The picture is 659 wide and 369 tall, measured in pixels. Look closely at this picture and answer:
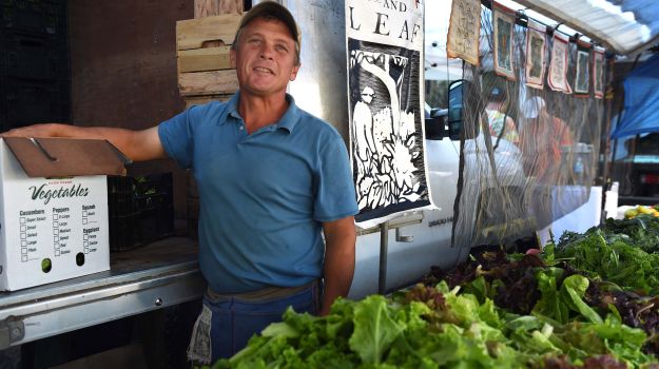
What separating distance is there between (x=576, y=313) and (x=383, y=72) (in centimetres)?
191

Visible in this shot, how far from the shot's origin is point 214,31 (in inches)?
117

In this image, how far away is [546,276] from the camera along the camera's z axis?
100 inches

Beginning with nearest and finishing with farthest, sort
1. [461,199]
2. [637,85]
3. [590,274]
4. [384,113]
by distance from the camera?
[590,274], [384,113], [461,199], [637,85]

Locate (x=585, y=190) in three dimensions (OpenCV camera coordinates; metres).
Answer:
(3.80, 0.09, 8.10)

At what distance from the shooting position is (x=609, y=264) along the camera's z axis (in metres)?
3.37

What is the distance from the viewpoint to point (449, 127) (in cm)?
465

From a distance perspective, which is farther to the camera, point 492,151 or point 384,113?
point 492,151

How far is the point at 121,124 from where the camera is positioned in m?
4.11

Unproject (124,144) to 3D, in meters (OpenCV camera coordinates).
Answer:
(-0.99, -0.19, 2.63)

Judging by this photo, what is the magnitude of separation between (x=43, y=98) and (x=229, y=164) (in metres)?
2.71

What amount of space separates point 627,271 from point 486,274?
1.10 meters

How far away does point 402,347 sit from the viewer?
159 centimetres

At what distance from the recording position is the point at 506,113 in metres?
5.39

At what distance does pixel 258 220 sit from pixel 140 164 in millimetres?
2004

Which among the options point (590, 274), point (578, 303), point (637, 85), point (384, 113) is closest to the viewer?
point (578, 303)

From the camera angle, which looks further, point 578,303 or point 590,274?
point 590,274

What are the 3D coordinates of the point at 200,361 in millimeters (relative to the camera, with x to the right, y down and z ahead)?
(-628, 862, 2666)

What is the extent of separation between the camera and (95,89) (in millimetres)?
4230

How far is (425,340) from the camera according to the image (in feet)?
5.28

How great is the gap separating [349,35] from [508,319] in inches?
75.4

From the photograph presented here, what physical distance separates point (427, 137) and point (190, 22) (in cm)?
232

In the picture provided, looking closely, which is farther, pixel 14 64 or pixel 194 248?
pixel 14 64
